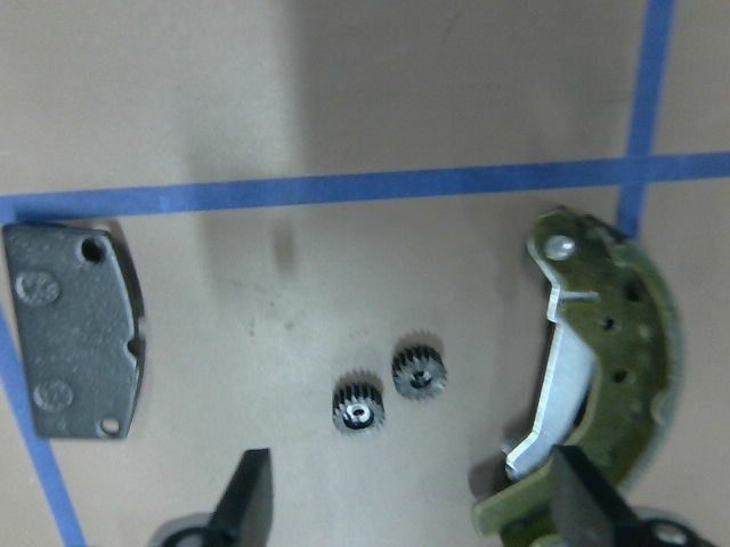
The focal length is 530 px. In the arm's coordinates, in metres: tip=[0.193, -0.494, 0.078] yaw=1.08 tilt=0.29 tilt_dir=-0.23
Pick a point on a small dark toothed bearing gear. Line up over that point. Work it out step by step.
Small dark toothed bearing gear: pixel (419, 370)
Going straight down, the gripper lands at: (384, 347)
Error right in the picture ≈ 0.014 m
Error up in the picture ≈ -0.007 m
Picture right, in the arm's axes = (cos(yaw), sin(yaw)) = (cos(1.08), sin(1.08)) = (0.471, 0.882)
Picture up, in the arm's axes = (-sin(yaw), cos(yaw)) = (-0.882, 0.471)
Move = error right · picture right + error up · picture up = 0.014 · (0.471, 0.882) + (-0.007) · (-0.882, 0.471) = (0.013, 0.009) m
New position = tip + move = (0.193, -0.494) + (0.013, 0.009) = (0.206, -0.485) m
Distance to move = √(0.013² + 0.009²) = 0.016 m
Already lined up (within 0.02 m)? 0.016 < 0.02, so yes
